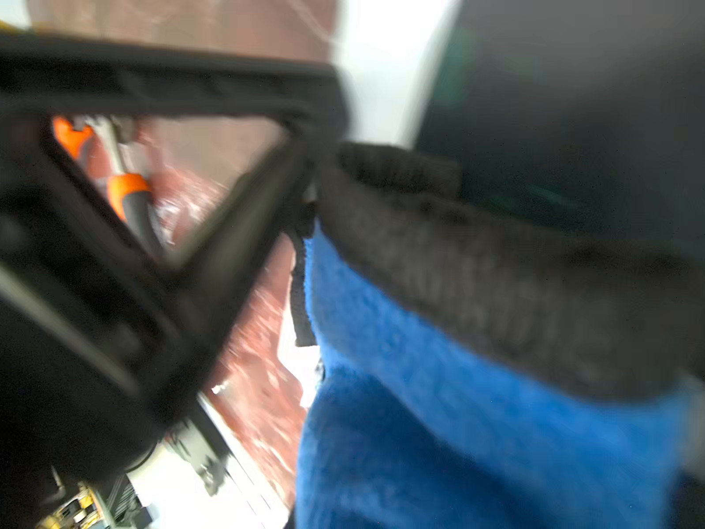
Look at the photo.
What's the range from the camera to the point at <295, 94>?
63 mm
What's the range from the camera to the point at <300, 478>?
63 mm
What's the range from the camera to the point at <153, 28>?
133 mm
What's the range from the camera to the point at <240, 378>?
175 mm
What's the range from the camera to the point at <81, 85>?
36 mm
